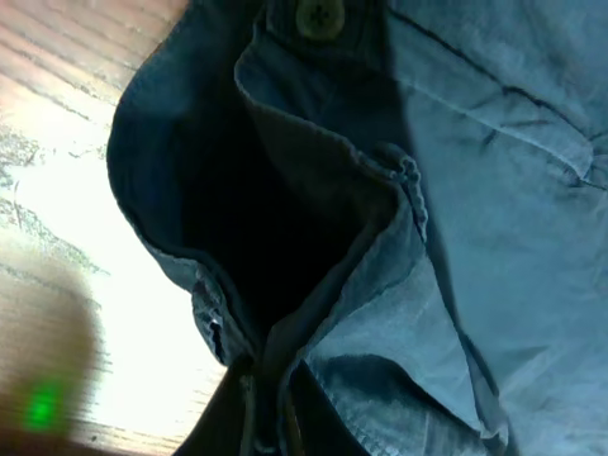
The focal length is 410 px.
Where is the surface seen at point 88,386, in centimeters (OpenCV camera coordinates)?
(-11.6, 8.6, 21.1)

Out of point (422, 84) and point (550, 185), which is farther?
point (550, 185)

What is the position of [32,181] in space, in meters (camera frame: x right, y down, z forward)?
(-0.111, -0.019, 0.159)

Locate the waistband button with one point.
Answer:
(318, 15)

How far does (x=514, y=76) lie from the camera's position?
0.19 meters

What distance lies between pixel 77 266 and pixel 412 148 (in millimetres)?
161

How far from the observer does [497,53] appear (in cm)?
18.2

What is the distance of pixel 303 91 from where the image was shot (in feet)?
0.55

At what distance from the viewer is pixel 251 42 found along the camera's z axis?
6.01 inches

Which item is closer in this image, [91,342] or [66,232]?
[66,232]

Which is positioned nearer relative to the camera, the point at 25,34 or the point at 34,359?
the point at 25,34

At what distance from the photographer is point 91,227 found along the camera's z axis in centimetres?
17.4

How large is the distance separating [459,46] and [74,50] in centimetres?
15.3

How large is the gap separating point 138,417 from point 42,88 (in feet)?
0.60

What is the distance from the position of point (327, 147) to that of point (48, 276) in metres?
0.14

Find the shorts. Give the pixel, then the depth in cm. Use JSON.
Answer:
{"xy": [469, 165], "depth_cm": 20.3}

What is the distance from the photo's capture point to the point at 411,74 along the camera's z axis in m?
0.18

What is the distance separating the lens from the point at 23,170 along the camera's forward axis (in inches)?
6.14

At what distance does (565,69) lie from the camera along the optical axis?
19.3 centimetres
